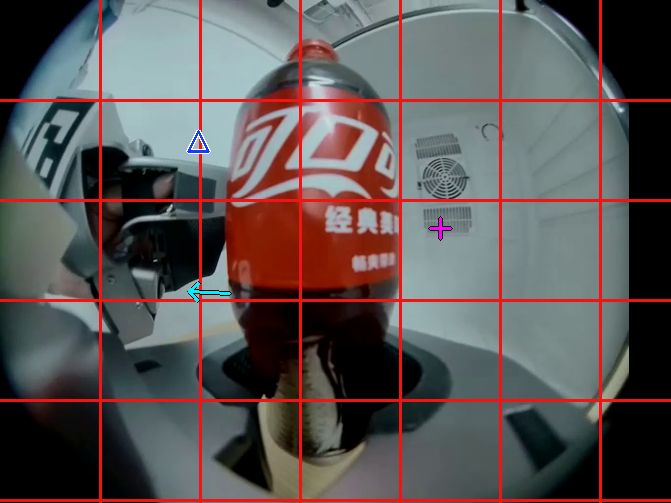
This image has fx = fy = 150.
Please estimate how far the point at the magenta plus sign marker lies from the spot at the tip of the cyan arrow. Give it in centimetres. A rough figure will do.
About 67 cm
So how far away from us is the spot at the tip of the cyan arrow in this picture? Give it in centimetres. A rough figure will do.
About 37 cm
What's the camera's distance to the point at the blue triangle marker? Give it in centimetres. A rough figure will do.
About 36 cm
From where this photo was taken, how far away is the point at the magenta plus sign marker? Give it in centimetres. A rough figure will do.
About 22 cm
